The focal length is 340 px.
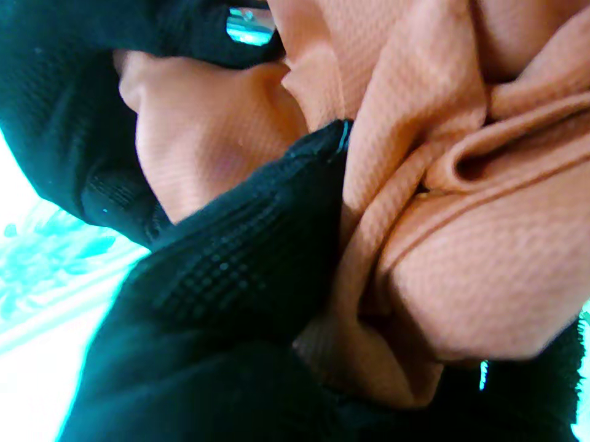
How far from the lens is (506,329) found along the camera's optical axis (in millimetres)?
62

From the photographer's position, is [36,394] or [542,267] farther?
[36,394]

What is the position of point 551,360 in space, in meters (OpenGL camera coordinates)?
(0.075, -0.041, -0.089)

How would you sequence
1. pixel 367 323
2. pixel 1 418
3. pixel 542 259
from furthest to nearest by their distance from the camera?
pixel 1 418, pixel 367 323, pixel 542 259

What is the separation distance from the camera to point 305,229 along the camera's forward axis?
74mm

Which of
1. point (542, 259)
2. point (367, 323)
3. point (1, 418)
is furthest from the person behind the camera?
point (1, 418)

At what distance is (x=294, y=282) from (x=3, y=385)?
0.61m

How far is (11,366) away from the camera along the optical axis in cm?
50.5

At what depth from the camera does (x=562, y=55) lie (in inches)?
2.22

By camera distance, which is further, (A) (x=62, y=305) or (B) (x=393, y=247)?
(A) (x=62, y=305)

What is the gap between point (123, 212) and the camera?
0.13 metres

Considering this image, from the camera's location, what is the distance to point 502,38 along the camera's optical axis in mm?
62

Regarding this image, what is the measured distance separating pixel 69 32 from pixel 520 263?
0.13 meters

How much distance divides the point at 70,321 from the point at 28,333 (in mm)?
65

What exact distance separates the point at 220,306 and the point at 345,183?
38 millimetres

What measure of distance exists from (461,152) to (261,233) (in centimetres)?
4.4

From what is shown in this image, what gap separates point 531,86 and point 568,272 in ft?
0.12

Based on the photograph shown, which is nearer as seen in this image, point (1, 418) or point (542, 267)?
point (542, 267)

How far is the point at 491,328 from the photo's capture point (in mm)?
63

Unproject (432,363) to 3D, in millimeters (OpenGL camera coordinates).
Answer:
(32, -34, -75)

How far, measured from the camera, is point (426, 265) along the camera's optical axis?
0.07 meters

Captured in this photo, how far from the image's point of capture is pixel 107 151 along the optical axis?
12.5 centimetres

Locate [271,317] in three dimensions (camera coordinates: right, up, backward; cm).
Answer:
(-0.4, -1.9, -6.8)
